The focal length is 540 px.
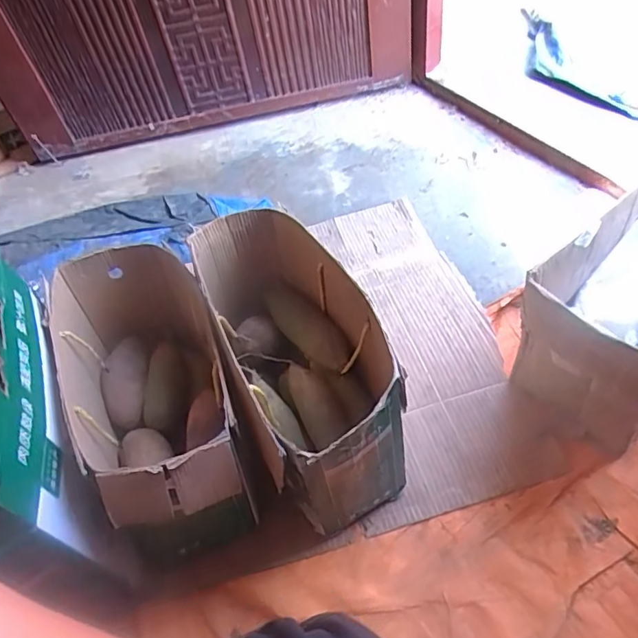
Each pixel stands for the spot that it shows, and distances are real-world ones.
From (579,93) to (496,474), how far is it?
39.69 inches

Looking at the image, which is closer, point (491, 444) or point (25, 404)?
point (25, 404)

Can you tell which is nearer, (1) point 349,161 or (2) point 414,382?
(2) point 414,382

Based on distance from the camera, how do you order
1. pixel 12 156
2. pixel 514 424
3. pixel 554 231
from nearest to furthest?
1. pixel 514 424
2. pixel 554 231
3. pixel 12 156

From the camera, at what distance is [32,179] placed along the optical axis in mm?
1310

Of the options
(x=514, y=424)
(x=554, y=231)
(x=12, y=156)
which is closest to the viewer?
(x=514, y=424)

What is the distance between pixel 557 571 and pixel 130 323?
0.700 metres

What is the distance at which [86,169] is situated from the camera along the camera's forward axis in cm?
133.1

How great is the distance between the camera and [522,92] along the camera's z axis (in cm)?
143.3

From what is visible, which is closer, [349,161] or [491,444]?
[491,444]

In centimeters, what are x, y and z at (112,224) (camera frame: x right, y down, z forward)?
(-45.5, -20.7, 118.6)

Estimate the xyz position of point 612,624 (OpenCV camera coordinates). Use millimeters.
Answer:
(341, 356, 636)

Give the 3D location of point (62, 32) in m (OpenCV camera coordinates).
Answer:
(-0.474, -0.530, 0.991)

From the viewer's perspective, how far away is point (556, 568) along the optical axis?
2.228ft

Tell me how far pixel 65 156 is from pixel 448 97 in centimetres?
97.1

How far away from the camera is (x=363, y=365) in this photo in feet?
2.326

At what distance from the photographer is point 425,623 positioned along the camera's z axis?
65.2 centimetres

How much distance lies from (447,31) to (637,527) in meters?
1.177

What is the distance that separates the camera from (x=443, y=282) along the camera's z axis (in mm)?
985

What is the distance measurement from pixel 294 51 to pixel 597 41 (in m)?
0.843

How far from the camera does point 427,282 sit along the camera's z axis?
3.253 ft

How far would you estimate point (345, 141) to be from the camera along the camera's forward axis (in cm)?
130.4

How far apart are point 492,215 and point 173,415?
73.2 cm
